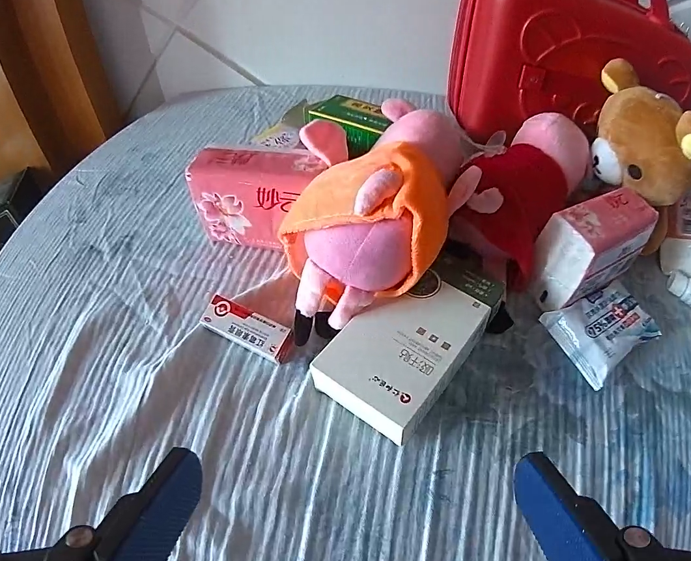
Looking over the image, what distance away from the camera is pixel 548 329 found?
0.28 meters

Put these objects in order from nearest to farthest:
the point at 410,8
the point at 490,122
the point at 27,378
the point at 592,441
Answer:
the point at 592,441, the point at 27,378, the point at 490,122, the point at 410,8

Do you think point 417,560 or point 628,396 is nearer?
point 417,560

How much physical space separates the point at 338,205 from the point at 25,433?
304mm

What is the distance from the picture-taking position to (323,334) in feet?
0.91

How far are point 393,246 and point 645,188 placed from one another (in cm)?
25.9

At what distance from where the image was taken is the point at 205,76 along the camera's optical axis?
0.56 m

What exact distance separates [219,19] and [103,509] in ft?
2.02

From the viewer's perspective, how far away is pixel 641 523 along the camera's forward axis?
0.592 feet

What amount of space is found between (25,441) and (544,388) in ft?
1.33

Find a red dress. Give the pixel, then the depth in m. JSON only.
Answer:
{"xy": [524, 187], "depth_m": 0.270}

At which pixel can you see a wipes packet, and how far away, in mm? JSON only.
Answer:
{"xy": [600, 324], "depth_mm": 272}

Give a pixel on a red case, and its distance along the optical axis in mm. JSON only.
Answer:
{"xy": [570, 36], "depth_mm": 293}

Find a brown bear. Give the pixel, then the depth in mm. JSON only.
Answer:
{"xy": [648, 140], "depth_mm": 261}

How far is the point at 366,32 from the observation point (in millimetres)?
494

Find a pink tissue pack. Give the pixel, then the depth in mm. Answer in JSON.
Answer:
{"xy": [244, 200], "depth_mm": 299}

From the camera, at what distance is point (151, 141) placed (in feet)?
1.60

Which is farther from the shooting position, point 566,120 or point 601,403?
point 566,120

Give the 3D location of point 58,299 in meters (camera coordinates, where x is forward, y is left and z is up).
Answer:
(0.318, 0.279, -0.007)

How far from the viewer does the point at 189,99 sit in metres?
0.57

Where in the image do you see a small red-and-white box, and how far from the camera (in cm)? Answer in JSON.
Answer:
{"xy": [244, 324], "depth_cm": 28.2}

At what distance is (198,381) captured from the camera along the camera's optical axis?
262 mm

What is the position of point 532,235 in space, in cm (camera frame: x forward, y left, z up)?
(27.4, -13.8, 3.7)
